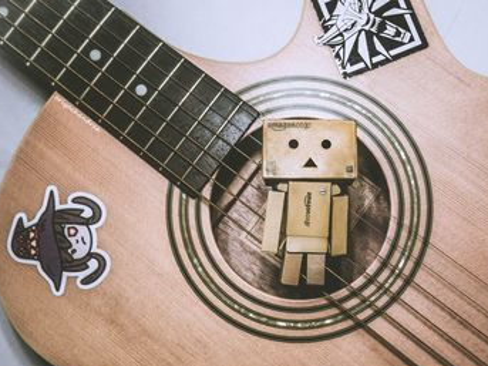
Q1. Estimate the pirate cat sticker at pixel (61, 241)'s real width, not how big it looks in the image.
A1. 0.056 metres.

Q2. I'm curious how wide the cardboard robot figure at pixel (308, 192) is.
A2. 0.036 metres.

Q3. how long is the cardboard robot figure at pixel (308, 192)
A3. 0.079 metres.

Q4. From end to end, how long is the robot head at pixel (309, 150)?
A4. 0.045 metres.

